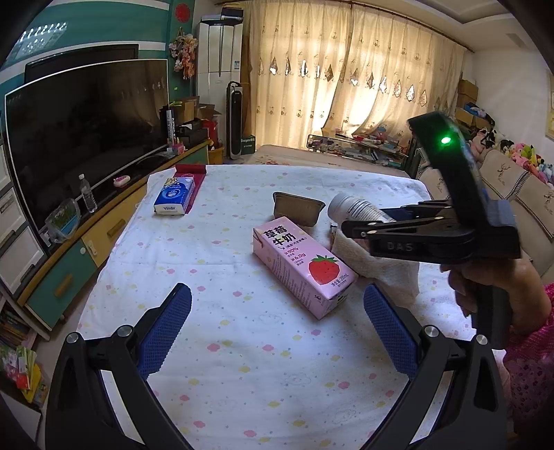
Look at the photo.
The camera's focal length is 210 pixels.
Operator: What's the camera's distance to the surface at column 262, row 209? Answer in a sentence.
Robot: In camera coordinates, the surface at column 262, row 209 has a depth of 34.8 cm.
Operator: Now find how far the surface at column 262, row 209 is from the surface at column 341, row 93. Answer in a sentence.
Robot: The vector from the surface at column 341, row 93 to the surface at column 262, row 209 has a length of 262.8 cm.
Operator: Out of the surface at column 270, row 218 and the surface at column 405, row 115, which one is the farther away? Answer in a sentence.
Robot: Between the surface at column 405, row 115 and the surface at column 270, row 218, the one that lies farther from the camera is the surface at column 405, row 115.
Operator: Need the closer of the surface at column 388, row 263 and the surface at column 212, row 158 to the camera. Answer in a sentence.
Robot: The surface at column 388, row 263 and the surface at column 212, row 158 differ in depth, and the closer of them is the surface at column 388, row 263.
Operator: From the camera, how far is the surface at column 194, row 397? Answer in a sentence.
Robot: The estimated depth of the surface at column 194, row 397 from the camera is 12.8 cm.
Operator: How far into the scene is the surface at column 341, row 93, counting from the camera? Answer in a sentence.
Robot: The surface at column 341, row 93 has a depth from the camera of 219.7 cm.
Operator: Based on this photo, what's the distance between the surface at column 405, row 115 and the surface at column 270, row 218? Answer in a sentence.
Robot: Going straight from the surface at column 405, row 115 to the surface at column 270, row 218 covers 287.9 cm.
